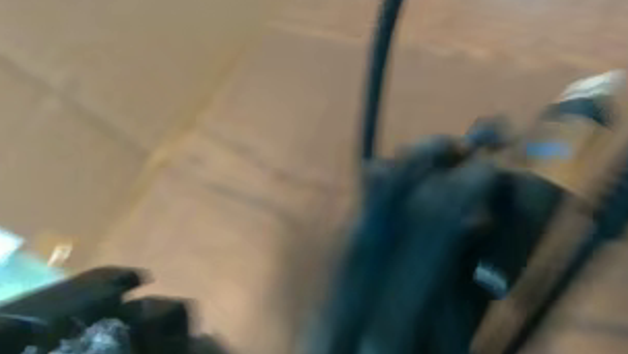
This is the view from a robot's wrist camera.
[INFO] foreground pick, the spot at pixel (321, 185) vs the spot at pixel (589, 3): The spot at pixel (589, 3).
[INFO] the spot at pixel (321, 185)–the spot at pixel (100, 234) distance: 44.4 centimetres.
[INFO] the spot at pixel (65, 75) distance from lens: 95.8 centimetres.
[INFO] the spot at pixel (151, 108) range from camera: 103.4 centimetres.
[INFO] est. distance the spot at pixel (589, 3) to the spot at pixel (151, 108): 66.3 centimetres.
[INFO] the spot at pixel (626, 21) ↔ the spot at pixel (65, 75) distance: 73.4 centimetres.
